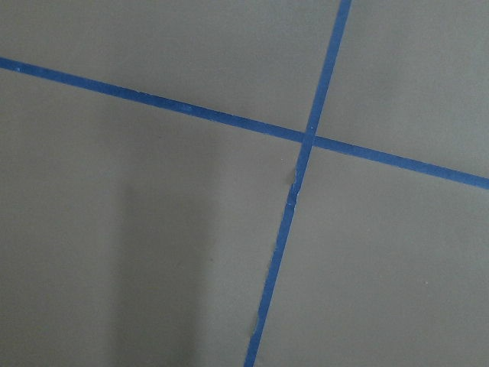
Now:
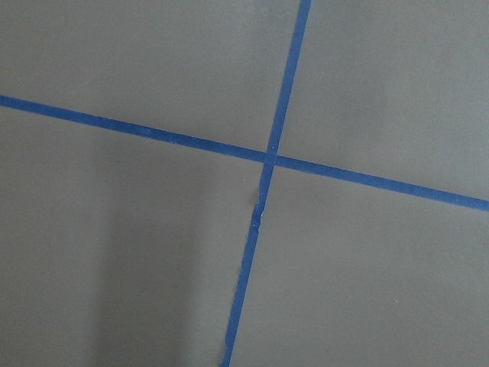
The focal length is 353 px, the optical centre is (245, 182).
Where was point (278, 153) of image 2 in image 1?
[317, 134]
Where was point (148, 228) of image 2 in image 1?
[187, 203]
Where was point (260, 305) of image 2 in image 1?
[293, 281]
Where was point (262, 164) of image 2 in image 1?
[300, 144]
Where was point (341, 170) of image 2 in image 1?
[379, 153]
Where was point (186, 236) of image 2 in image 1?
[223, 212]
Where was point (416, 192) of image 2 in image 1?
[452, 176]
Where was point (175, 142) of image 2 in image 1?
[215, 120]
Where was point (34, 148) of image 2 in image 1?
[77, 122]
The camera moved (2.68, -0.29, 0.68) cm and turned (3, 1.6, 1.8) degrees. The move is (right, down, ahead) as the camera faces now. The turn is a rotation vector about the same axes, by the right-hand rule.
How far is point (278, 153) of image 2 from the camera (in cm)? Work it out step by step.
In image 1: (317, 134)
Lens distortion: small
With the camera's turn undone = (317, 134) rotated by (-3, -1.6, -1.8) degrees = (305, 151)
Shift in x = 305 − 278 = 27 px
Pixels from centre = 305 − 245 = 60 px
Depth = (focal length × move right − pixels from centre × move ahead) / shift = (353 × 2.68 − 60 × 0.68) / 27 = (946.04 − 40.8) / 27 = 905.24 / 27 = 33.5 cm
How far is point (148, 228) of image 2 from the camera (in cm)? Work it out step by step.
In image 1: (187, 203)
Lens distortion: small
With the camera's turn undone = (187, 203) rotated by (-3, -1.6, -1.8) degrees = (178, 224)
Shift in x = 178 − 148 = 30 px
Pixels from centre = 178 − 245 = -67 px
Depth = (focal length × move right − pixels from centre × move ahead) / shift = (353 × 2.68 − (-67) × 0.68) / 30 = (946.04 − (-45.56)) / 30 = 991.6 / 30 = 33.1 cm
